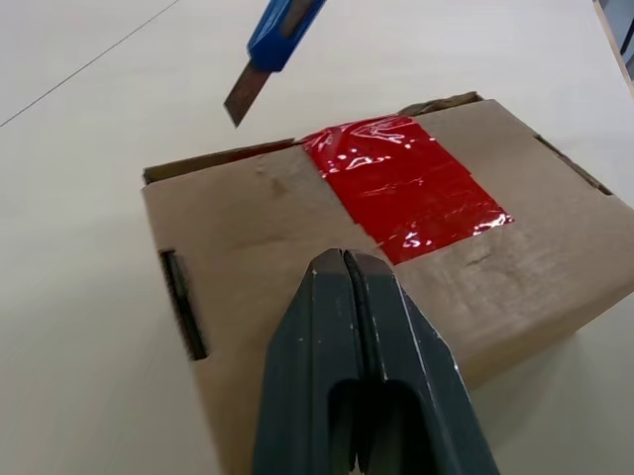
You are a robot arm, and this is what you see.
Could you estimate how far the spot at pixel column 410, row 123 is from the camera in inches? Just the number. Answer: 6.1
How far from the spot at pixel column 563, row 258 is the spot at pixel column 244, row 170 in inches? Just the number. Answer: 4.1
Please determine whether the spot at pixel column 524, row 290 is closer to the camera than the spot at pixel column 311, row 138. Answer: yes
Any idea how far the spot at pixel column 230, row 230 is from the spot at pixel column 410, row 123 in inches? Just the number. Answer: 3.4
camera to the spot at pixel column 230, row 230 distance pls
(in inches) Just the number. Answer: 4.5
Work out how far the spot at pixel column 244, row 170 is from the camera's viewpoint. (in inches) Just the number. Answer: 5.2
